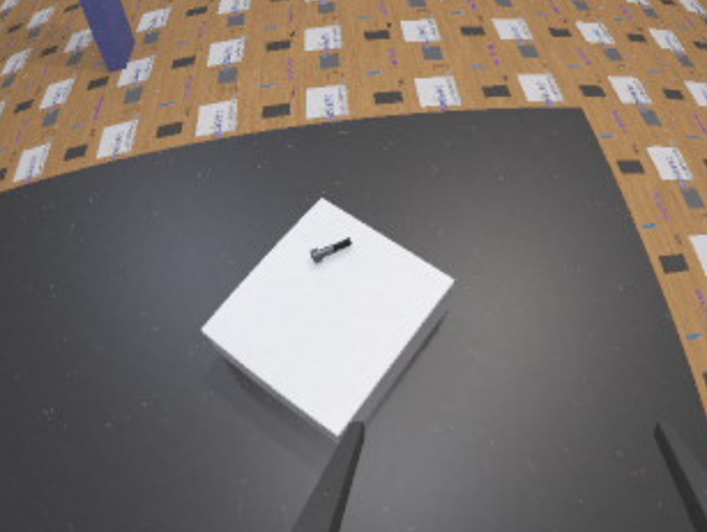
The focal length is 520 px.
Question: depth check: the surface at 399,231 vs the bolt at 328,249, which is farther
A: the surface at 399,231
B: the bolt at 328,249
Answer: A

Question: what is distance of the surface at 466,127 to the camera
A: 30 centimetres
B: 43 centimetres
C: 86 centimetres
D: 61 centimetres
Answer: B

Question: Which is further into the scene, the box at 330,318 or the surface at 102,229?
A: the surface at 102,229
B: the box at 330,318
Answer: A

